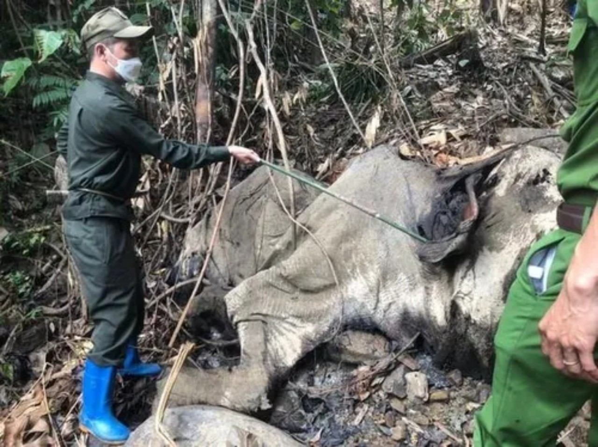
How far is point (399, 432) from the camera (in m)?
2.88
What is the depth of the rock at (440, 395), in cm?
299.8
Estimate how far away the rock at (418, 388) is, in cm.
303.7
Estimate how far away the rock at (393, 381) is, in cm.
308.6
